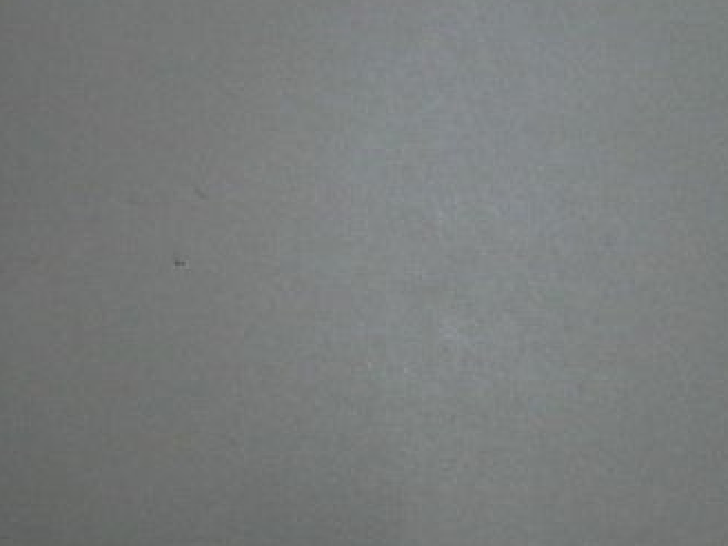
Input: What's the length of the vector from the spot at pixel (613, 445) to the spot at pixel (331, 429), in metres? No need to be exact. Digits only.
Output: 0.07
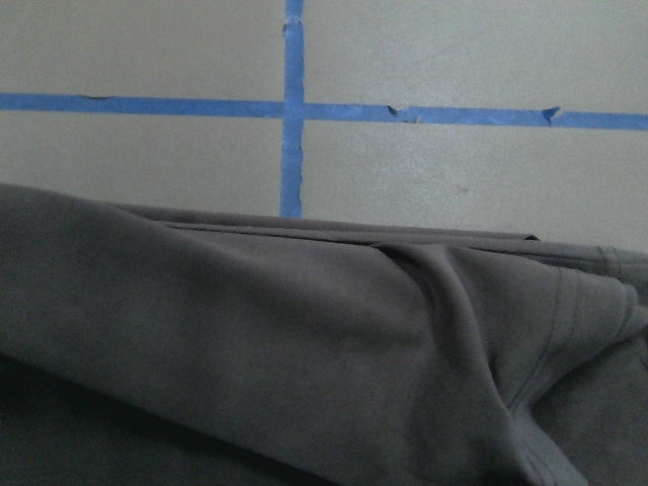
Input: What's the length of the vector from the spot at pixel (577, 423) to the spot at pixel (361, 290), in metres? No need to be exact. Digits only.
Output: 0.10
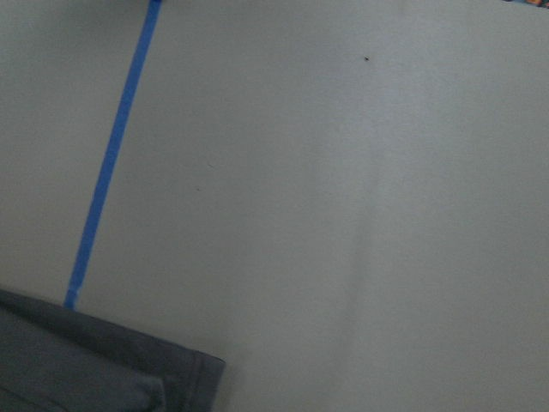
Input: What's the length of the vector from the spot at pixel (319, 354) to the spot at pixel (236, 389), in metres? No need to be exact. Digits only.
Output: 0.07
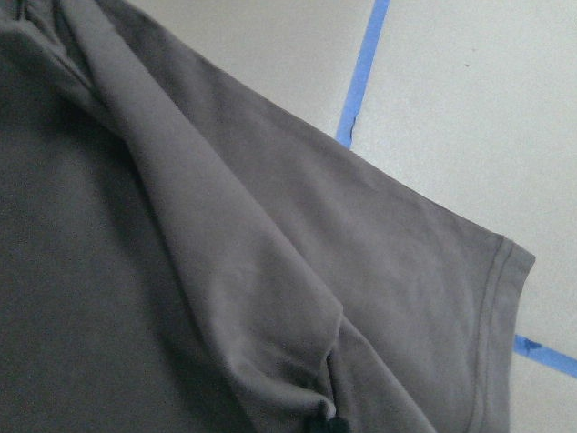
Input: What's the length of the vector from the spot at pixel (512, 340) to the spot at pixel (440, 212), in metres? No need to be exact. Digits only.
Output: 0.08
